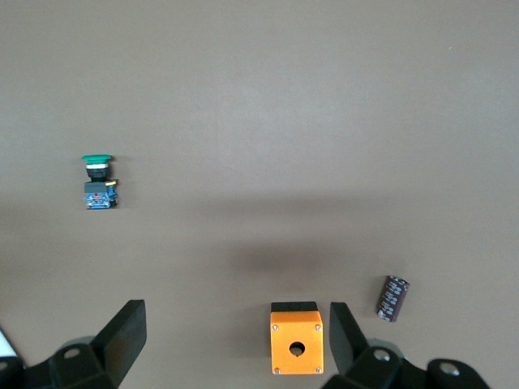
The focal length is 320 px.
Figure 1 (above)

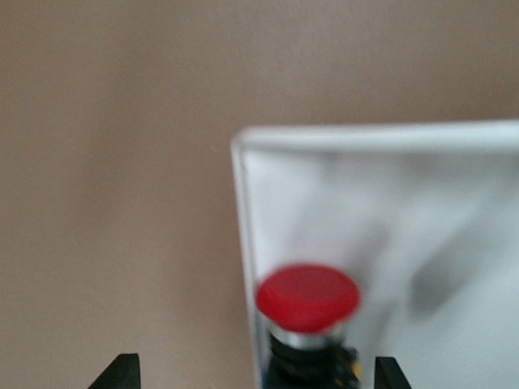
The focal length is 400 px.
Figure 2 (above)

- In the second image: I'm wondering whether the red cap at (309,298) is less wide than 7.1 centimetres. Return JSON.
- {"estimate": true}
